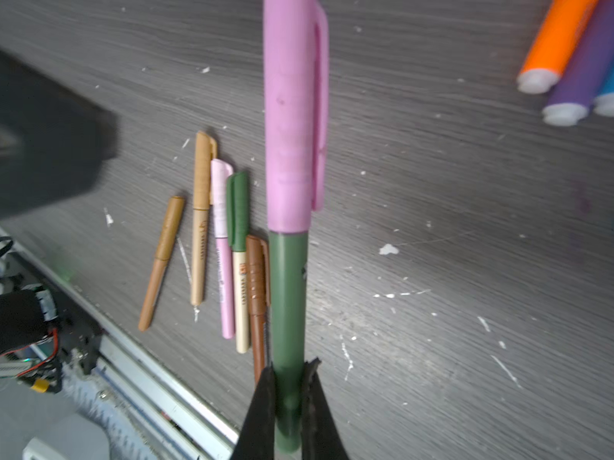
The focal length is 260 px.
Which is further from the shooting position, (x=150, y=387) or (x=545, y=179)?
(x=150, y=387)

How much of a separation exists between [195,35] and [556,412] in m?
0.336

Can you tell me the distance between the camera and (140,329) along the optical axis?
0.808 ft

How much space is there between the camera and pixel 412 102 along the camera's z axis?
6.27 inches

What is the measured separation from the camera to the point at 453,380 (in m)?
0.165

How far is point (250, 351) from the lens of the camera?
21.3 centimetres

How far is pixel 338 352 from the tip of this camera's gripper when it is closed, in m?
0.104

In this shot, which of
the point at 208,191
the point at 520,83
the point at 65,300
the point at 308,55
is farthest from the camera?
the point at 65,300

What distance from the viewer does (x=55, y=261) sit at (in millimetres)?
303

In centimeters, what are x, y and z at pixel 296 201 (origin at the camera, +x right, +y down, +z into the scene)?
(-0.3, -0.7, 6.9)

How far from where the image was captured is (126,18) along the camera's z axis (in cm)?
22.9

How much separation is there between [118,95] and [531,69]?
1.038ft

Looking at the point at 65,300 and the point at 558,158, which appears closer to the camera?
the point at 558,158

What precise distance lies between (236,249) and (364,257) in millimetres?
95

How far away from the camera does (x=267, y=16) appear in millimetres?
61

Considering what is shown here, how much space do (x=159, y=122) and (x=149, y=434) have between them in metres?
0.299

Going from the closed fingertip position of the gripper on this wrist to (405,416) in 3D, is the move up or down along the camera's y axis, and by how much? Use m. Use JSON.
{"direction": "down", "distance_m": 0.065}

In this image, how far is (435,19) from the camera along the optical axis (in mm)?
152

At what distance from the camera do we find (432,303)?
0.165m

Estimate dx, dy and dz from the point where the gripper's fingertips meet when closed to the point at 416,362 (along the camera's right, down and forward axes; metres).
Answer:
(0.078, 0.029, 0.077)

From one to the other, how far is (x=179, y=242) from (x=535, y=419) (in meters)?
0.273

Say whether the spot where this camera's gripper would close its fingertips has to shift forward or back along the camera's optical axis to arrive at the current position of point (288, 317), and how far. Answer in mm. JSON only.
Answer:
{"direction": "back", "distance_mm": 17}

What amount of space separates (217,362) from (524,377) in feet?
0.718

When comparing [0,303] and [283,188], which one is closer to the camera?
[283,188]

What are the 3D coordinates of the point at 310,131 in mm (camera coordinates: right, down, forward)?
(0, -24, 67)

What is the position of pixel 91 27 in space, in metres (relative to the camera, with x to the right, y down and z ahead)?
(-0.216, -0.191, 0.245)

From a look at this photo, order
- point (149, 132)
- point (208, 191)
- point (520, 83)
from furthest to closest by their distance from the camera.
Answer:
1. point (149, 132)
2. point (208, 191)
3. point (520, 83)
